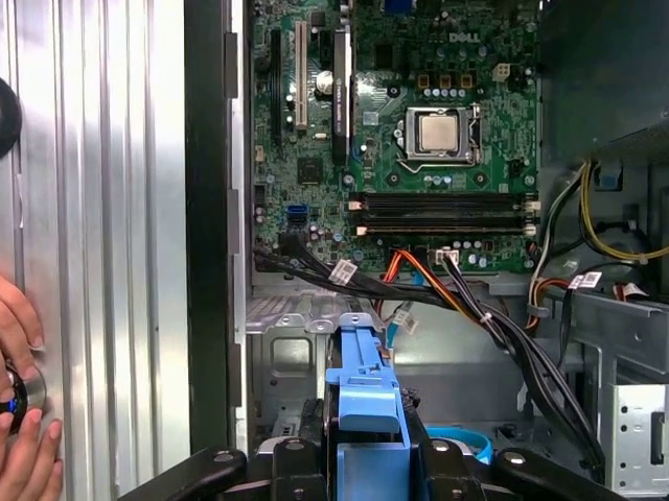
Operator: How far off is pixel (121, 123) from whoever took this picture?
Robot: 36.6 cm
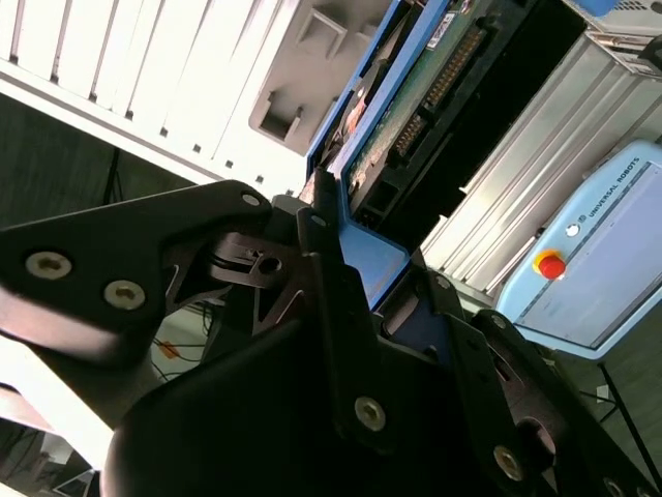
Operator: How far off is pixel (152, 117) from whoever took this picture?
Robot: 45.3 cm
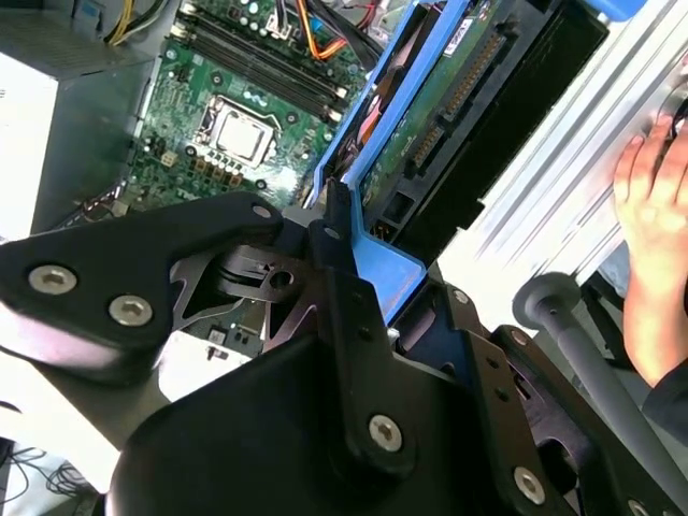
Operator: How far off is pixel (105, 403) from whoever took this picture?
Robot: 6.3 cm
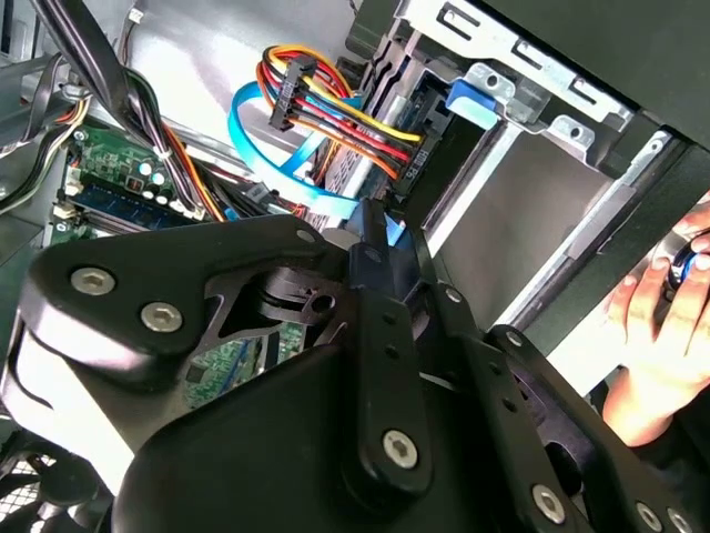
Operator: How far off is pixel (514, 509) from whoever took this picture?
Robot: 6.4 cm
